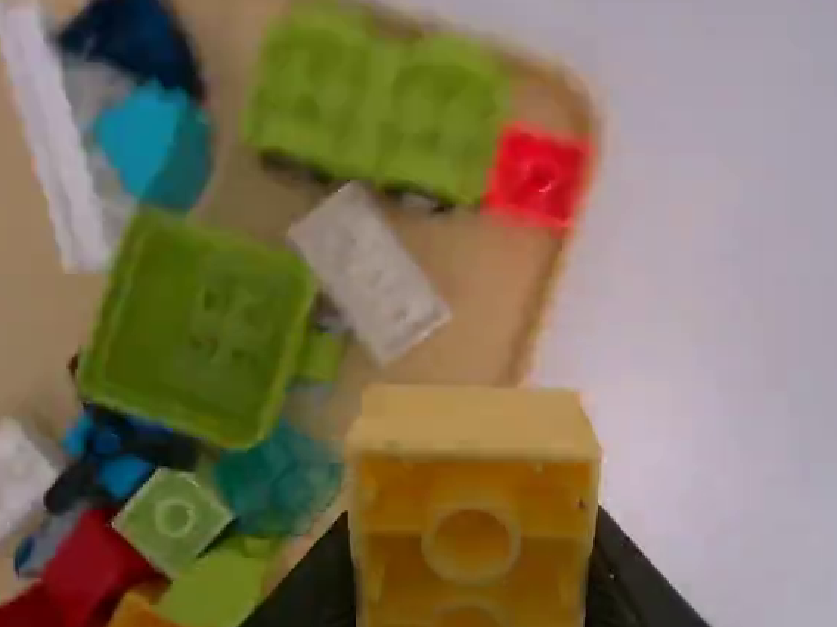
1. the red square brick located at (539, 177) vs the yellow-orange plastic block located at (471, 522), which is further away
red square brick
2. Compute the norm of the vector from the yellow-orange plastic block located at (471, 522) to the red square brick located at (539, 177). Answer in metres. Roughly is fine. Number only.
0.16
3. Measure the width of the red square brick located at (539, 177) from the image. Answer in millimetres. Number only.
33
